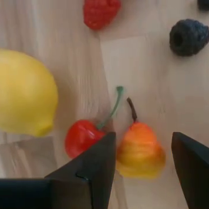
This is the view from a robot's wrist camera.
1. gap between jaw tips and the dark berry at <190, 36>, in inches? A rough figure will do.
Estimated at 3in.
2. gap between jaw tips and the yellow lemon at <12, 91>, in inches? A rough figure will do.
Estimated at 3in.
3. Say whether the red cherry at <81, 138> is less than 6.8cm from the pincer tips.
Yep.
